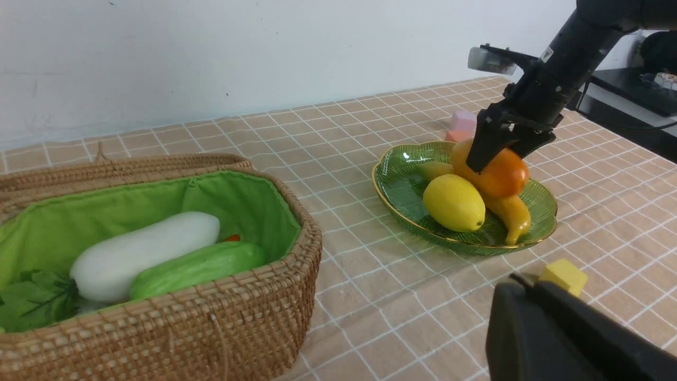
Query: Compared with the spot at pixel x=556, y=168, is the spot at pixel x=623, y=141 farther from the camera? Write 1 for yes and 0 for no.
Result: 1
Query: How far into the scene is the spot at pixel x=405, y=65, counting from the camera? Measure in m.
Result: About 1.040 metres.
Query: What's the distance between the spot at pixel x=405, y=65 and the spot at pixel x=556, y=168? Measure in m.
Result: About 0.384 metres.
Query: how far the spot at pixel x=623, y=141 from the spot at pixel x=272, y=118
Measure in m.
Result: About 0.735 metres.
